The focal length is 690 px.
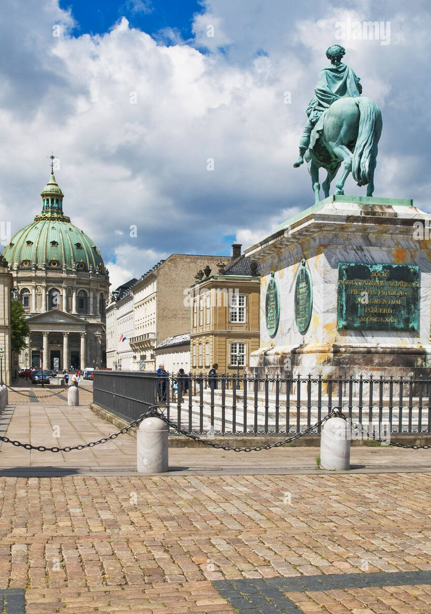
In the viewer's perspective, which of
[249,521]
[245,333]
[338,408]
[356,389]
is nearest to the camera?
[249,521]

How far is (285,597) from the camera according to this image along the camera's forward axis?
5.01 metres

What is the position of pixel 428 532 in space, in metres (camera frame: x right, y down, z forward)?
(2.16, 2.29, 6.94)

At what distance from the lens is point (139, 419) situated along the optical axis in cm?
1071

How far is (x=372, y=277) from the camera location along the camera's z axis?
633 inches

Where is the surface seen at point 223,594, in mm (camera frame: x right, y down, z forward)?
(61, 2142, 5059)

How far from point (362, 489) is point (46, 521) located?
13.9 ft

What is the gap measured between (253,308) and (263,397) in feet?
122

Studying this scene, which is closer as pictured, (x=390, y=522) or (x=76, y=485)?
(x=390, y=522)

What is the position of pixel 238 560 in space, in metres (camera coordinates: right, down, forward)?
(0.20, 2.21, 5.92)

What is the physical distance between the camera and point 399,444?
11.9m

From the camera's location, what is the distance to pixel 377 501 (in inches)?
329

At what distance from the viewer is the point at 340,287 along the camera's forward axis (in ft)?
52.1

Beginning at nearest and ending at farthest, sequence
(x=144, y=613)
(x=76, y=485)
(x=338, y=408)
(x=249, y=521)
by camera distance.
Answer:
(x=144, y=613)
(x=249, y=521)
(x=76, y=485)
(x=338, y=408)

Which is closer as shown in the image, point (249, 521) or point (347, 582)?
point (347, 582)

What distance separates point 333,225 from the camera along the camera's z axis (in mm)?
15805

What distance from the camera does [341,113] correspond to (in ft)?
56.0

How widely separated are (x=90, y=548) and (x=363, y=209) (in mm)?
11906

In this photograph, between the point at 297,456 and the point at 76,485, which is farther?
the point at 297,456

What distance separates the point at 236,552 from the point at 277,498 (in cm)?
239

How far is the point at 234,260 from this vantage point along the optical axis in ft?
231

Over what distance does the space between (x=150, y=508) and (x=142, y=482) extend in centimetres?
164

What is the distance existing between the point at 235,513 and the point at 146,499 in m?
1.26
